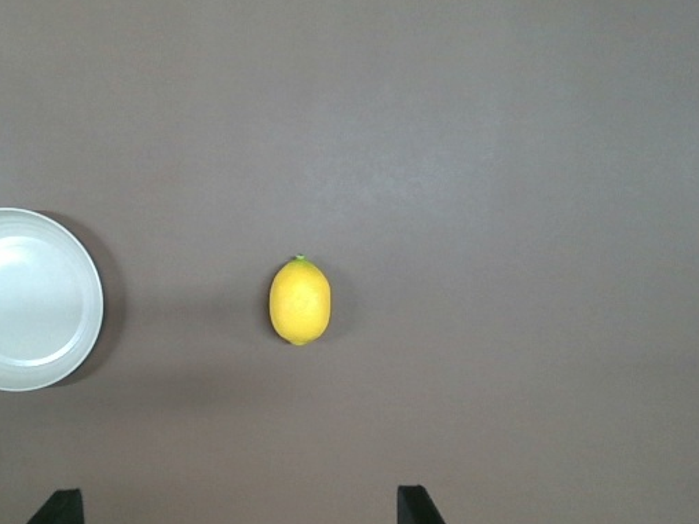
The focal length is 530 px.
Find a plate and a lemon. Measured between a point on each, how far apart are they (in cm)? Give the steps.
Plate: at (8, 284), depth ≈ 58.0 cm
Lemon: at (299, 304), depth ≈ 52.8 cm
Difference across the image ≈ 31.6 cm
Depth difference = 58.0 - 52.8 = 5.2 cm
Distance = sqrt(difference across the image^2 + depth difference^2) = sqrt(31.6^2 + 5.2^2) = 32.0 cm
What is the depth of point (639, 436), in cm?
60.2
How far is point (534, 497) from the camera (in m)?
0.612
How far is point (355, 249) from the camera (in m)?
0.577
